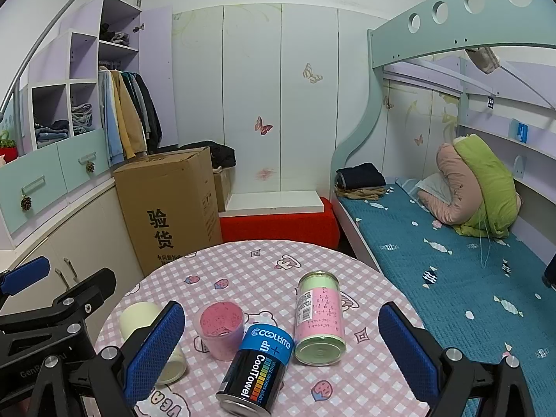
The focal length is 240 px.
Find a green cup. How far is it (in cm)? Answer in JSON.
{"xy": [139, 318], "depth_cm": 27.4}
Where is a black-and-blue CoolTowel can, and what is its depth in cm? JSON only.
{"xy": [257, 367], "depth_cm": 23.5}
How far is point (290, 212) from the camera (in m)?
1.522
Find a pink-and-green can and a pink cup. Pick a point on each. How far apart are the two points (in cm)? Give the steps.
Pink-and-green can: at (317, 322), depth ≈ 28.7 cm
Pink cup: at (221, 330), depth ≈ 27.6 cm
Difference across the image ≈ 12.0 cm
Depth difference = 28.7 - 27.6 = 1.1 cm
Total distance = √(difference across the image² + depth difference²) = √(12.0² + 1.1²) = 12.1 cm
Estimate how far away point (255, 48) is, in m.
1.247
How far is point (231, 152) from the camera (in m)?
1.495
